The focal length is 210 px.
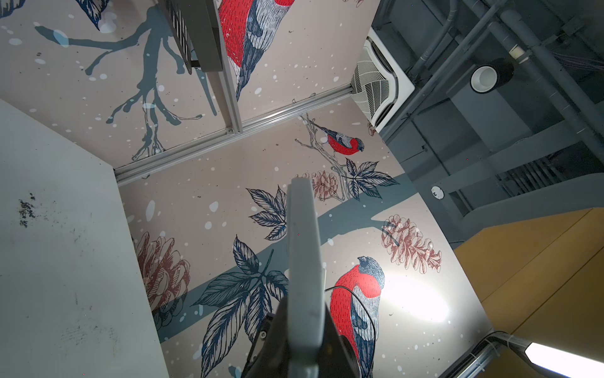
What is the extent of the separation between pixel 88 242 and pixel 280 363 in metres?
0.603

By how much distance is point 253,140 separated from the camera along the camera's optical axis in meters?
0.836

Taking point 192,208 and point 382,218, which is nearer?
point 192,208

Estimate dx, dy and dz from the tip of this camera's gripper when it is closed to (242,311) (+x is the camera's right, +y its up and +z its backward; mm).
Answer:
(-177, -309, -549)

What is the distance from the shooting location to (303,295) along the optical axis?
70 millimetres

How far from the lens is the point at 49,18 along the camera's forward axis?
0.358 meters

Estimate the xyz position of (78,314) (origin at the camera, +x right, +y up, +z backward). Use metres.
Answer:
(-0.388, -0.213, -0.371)

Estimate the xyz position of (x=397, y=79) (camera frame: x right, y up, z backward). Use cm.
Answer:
(96.9, 98.9, -213.1)

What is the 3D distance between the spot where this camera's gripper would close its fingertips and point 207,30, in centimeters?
38.1

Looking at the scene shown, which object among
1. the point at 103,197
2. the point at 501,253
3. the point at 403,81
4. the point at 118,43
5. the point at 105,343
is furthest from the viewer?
the point at 403,81

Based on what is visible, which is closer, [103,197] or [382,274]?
[103,197]

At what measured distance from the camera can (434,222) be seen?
0.789 meters

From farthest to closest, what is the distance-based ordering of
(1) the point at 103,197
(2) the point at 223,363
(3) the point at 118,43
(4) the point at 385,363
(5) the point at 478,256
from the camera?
(5) the point at 478,256, (4) the point at 385,363, (2) the point at 223,363, (1) the point at 103,197, (3) the point at 118,43

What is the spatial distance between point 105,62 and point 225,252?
0.536 meters

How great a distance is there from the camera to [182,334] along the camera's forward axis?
614 mm

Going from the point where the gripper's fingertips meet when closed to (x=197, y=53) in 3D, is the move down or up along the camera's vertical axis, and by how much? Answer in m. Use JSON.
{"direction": "up", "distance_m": 0.255}

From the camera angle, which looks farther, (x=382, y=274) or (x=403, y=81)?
(x=403, y=81)

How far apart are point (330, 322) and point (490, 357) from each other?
0.980m

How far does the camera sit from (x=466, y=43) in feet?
5.104

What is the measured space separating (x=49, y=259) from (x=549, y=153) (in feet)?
7.817

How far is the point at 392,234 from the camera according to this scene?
76.1cm

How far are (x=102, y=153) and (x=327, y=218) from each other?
28.55 inches

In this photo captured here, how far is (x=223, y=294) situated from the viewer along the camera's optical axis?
2.141 feet

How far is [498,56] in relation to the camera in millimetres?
1585

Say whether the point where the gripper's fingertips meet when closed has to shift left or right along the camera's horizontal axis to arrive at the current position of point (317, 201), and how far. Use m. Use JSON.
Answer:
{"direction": "right", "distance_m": 0.060}

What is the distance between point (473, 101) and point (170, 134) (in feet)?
7.411

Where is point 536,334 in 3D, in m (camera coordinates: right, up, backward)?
(0.912, -0.539, -0.818)
